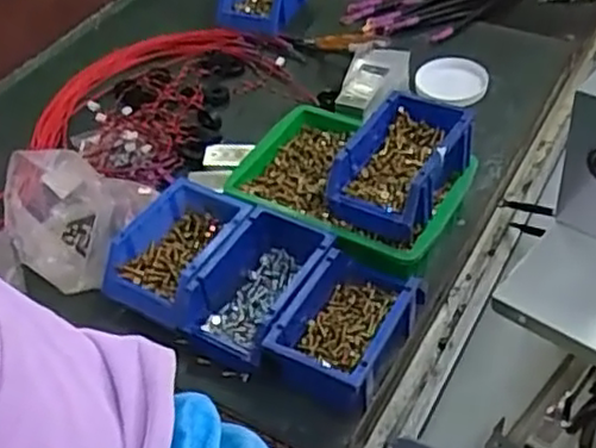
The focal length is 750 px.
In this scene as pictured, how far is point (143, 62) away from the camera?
114.4 centimetres

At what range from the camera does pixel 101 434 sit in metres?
0.264

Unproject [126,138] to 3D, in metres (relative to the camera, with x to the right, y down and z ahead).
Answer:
(-0.224, -0.111, 0.982)

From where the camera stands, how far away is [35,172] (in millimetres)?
863

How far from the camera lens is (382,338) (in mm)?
685

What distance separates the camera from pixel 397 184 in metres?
0.804

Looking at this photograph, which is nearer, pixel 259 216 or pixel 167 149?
pixel 259 216

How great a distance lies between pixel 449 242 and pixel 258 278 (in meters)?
0.223

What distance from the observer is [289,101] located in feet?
3.431

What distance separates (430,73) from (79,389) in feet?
2.953

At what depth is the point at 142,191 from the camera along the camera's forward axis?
921mm

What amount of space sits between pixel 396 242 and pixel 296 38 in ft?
1.710

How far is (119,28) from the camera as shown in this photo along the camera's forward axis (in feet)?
4.069

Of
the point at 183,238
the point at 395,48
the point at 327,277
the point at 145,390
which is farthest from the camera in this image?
the point at 395,48

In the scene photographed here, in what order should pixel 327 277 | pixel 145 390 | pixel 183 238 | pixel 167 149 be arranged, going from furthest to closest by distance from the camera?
1. pixel 167 149
2. pixel 183 238
3. pixel 327 277
4. pixel 145 390

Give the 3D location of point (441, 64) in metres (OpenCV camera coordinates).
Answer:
(0.211, -0.233, 1.091)

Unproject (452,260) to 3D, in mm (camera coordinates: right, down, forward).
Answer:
(175, 41, 843)

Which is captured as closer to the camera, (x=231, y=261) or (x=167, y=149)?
(x=231, y=261)

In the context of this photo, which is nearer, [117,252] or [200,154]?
[117,252]

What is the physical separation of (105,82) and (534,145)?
24.40 inches

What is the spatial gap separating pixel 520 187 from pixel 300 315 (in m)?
0.375

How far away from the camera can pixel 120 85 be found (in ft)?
3.594

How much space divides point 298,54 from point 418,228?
0.470 m
